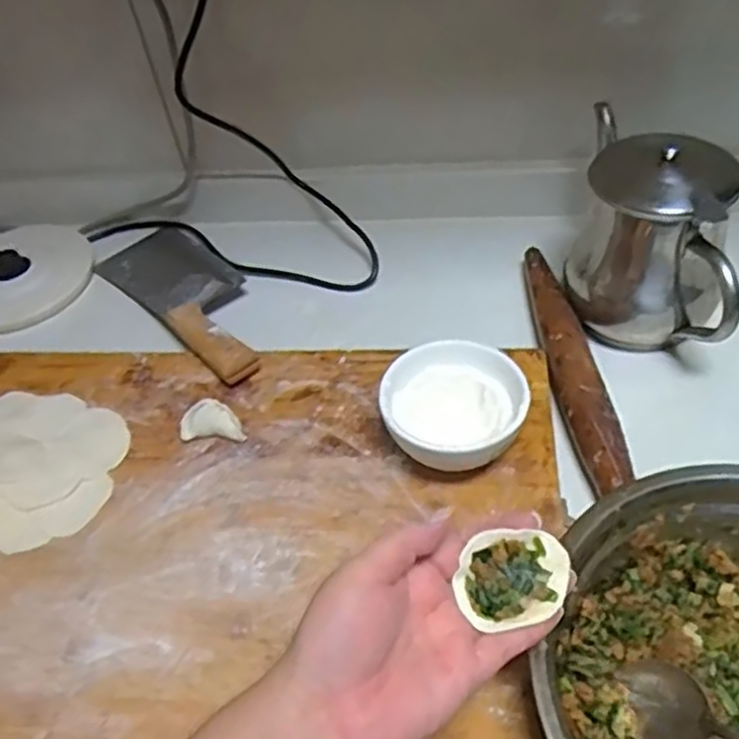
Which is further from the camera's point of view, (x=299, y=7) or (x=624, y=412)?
(x=299, y=7)

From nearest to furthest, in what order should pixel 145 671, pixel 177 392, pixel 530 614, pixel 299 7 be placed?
1. pixel 530 614
2. pixel 145 671
3. pixel 177 392
4. pixel 299 7

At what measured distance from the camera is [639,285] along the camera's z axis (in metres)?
0.575

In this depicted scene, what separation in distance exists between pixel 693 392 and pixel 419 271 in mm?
262

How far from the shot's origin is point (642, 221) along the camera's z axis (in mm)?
539

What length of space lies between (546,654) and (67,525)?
0.335m

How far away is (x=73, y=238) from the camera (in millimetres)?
768

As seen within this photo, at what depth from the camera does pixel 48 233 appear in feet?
2.562

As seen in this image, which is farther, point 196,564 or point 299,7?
point 299,7

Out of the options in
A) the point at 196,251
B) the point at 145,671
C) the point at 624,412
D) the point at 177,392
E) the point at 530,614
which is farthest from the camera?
the point at 196,251

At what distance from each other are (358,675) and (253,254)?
58.1cm

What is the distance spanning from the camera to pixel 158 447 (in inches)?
21.82

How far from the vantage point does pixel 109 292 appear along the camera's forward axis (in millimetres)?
711

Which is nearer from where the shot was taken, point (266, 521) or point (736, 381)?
point (266, 521)

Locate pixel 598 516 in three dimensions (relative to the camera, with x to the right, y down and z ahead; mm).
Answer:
(129, 82, 418)

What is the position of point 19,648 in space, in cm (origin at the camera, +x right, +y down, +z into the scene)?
(-21.7, 17.3, 46.0)

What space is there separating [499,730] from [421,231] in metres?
0.446

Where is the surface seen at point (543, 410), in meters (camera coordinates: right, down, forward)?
(0.126, 0.030, 0.538)

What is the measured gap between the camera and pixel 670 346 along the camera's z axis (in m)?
0.597

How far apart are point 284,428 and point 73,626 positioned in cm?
19.1

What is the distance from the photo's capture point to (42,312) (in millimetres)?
709

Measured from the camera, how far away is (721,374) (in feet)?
1.887

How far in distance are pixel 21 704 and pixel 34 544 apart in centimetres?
11.1
